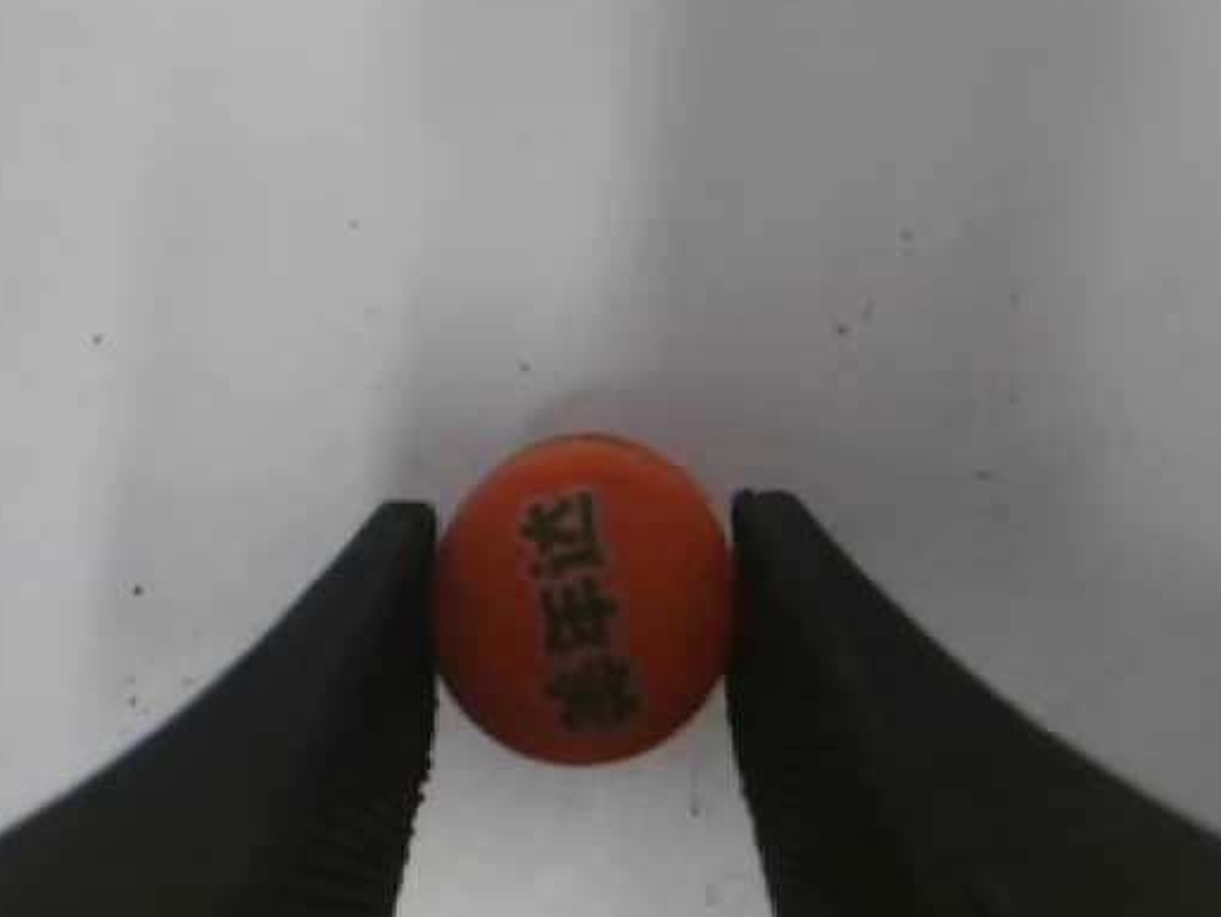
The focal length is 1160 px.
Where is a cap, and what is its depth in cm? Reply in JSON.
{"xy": [585, 630], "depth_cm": 10.1}
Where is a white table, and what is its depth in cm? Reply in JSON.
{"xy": [592, 105], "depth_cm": 12.4}
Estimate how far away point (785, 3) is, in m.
0.122
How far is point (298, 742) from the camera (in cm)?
7.6
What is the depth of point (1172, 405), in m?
0.120
